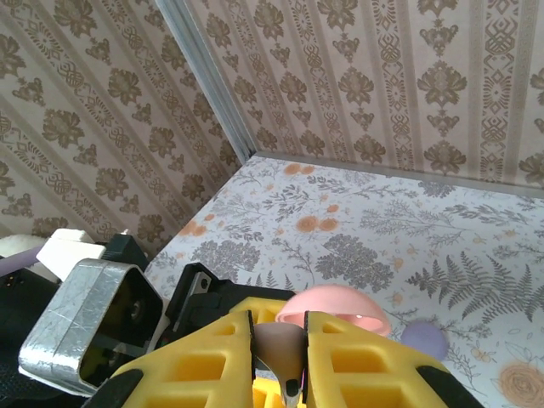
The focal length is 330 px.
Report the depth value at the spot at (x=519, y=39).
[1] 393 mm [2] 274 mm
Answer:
1
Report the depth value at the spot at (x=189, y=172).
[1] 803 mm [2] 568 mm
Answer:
1
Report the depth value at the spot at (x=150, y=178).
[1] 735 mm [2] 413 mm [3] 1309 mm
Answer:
1
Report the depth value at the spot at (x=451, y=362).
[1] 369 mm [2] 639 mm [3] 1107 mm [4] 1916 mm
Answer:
1
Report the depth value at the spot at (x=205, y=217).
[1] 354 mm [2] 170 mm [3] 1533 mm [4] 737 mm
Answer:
4
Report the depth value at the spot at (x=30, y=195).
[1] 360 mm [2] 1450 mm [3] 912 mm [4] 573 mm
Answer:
4
